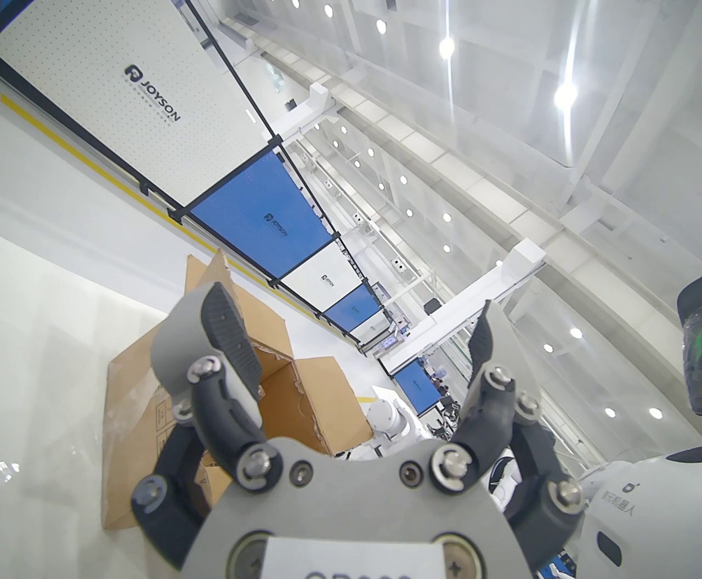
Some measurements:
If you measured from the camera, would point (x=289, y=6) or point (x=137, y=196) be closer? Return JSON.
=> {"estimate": "point (x=137, y=196)"}
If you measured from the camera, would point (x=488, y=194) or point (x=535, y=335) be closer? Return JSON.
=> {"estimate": "point (x=488, y=194)"}
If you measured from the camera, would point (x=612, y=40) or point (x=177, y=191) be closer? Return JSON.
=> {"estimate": "point (x=177, y=191)"}
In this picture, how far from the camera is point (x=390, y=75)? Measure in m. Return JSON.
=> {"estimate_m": 6.26}
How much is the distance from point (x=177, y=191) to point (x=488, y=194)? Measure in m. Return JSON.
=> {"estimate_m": 5.80}
